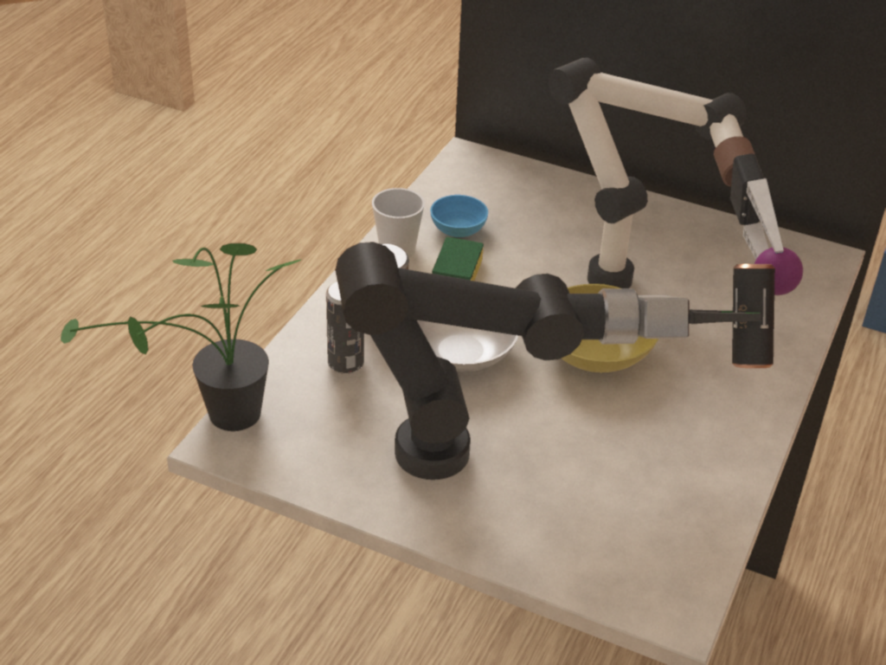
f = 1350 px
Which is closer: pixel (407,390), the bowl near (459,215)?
pixel (407,390)

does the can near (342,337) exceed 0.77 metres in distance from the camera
yes

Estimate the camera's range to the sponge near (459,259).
approx. 2.11 metres

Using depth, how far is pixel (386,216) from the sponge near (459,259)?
approx. 0.13 metres

